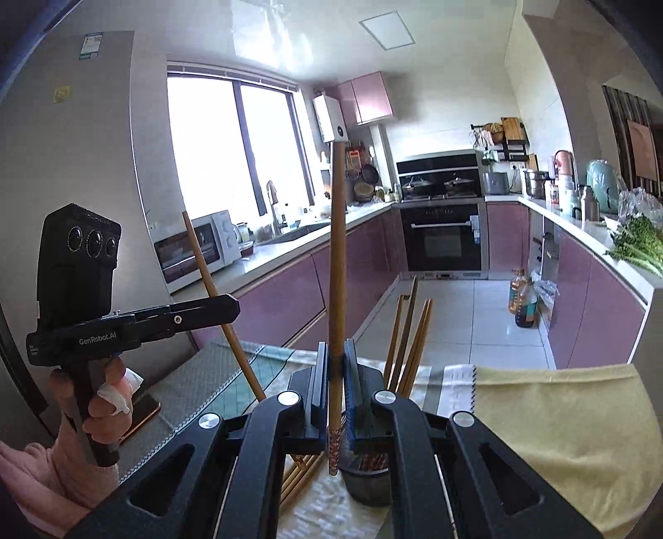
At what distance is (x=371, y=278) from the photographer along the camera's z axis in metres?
1.963

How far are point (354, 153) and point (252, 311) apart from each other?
2.373 m

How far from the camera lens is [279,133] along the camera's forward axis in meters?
2.018

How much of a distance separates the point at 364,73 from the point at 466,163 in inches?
56.94

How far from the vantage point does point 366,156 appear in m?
2.671

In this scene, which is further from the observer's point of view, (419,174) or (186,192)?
(419,174)

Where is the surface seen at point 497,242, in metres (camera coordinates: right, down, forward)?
(1.497, -0.409, 1.952)

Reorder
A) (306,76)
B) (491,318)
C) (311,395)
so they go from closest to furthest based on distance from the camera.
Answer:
(311,395), (491,318), (306,76)

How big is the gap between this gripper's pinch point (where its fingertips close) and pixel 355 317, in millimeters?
1626

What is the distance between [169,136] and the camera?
977mm

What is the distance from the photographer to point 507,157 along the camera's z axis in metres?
1.923

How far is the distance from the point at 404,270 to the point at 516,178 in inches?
64.17

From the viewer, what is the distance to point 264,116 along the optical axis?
6.038 ft

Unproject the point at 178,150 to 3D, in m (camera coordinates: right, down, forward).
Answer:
(-0.966, -0.856, 1.207)

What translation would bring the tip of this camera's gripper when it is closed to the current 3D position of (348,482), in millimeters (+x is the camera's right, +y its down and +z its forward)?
(15, 161, 72)

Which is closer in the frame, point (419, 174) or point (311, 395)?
point (311, 395)

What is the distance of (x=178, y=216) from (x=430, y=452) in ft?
4.665

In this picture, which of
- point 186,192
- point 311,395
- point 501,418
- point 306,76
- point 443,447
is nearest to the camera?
point 443,447

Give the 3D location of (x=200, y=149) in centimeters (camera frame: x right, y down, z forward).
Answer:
(-88.5, -91.6, 135.3)

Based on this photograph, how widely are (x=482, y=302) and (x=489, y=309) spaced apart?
0.462ft

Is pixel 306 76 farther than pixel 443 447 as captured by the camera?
Yes

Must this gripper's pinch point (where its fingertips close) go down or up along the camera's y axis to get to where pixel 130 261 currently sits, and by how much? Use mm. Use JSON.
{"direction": "up", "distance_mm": 99}

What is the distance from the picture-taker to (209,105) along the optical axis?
4.387 ft

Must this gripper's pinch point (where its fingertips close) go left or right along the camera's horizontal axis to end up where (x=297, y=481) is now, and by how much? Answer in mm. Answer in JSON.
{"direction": "left", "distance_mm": 44}

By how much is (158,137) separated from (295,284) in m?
1.089

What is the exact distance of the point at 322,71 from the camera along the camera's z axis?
1.832m

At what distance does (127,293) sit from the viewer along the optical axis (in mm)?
464
